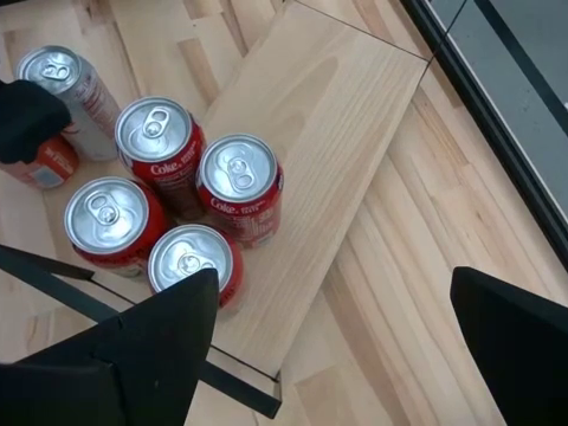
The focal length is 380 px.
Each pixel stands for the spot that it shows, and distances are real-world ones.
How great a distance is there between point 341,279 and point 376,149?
150mm

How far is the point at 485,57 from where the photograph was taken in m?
1.56

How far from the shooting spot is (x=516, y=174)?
0.46 metres

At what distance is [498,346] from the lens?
3.29 inches

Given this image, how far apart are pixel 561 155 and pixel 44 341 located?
170.8 centimetres

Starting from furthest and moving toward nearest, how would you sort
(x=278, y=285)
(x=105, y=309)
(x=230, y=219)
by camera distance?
(x=278, y=285) > (x=230, y=219) > (x=105, y=309)

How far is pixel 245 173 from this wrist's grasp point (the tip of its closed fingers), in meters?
0.18

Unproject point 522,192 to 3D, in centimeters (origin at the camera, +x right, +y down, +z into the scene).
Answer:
(29.4, -2.6, 45.8)

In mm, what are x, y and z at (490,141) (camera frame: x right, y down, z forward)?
(265, -92, 479)

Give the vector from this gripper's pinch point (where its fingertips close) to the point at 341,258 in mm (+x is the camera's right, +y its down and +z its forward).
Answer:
(48, 32, 322)

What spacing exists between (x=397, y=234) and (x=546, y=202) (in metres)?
0.19

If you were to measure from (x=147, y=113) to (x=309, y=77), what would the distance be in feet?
0.74

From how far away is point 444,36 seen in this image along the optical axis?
0.52 m

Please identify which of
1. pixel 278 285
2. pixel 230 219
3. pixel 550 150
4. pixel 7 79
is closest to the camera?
pixel 230 219

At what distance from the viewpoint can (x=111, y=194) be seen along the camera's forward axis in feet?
0.88

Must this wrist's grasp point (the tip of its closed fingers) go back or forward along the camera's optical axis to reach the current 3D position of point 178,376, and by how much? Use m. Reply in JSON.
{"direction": "back", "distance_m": 0.027}

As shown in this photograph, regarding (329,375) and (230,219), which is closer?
(230,219)

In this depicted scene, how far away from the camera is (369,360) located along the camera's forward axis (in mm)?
397

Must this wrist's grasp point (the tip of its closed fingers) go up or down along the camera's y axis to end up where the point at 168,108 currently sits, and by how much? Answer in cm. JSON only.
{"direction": "up", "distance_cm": 9.7}

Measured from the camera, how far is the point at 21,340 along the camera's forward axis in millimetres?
395

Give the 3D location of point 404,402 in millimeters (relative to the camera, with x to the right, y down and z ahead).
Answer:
(123, 194, 385)

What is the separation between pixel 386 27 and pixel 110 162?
0.41 metres

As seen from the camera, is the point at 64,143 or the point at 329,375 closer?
the point at 329,375

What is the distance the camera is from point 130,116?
29.1cm

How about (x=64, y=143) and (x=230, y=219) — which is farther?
(x=64, y=143)

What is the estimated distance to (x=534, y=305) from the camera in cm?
7.6

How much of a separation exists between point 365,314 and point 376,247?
76mm
